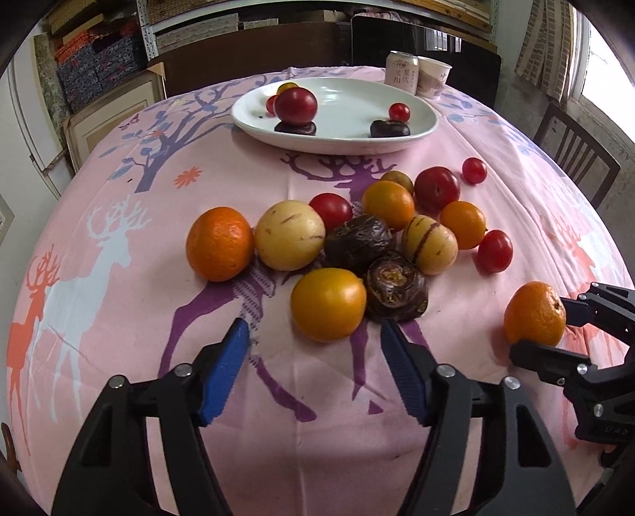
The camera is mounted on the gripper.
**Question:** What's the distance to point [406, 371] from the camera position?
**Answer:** Point [406, 371] sits about 3.2 in away.

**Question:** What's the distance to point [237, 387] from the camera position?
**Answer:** Point [237, 387] sits about 4.5 in away.

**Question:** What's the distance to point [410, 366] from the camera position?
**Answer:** Point [410, 366] sits about 3.1 in away.

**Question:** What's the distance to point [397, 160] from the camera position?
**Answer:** Point [397, 160] sits about 8.7 in away.

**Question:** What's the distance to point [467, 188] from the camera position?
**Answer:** Point [467, 188] sits about 8.1 in away.

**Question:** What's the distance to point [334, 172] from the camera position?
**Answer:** Point [334, 172] sits about 8.2 in away.

